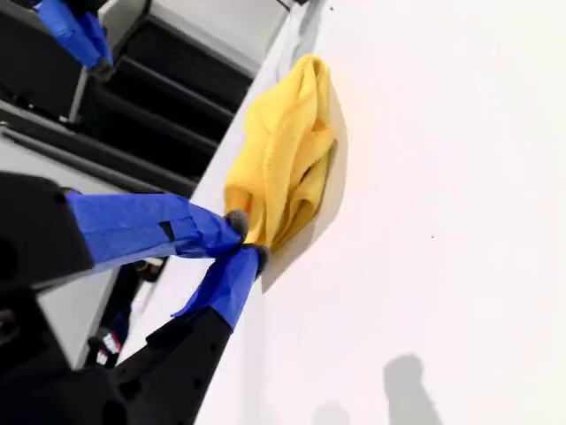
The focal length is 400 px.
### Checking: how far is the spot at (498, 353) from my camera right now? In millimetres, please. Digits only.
125

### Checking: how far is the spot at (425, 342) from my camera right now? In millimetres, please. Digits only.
151

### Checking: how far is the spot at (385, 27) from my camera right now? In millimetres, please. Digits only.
296

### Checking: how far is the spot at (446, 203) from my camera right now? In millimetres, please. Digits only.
169

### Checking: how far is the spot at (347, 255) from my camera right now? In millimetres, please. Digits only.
220

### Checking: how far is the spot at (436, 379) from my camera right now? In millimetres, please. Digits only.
142

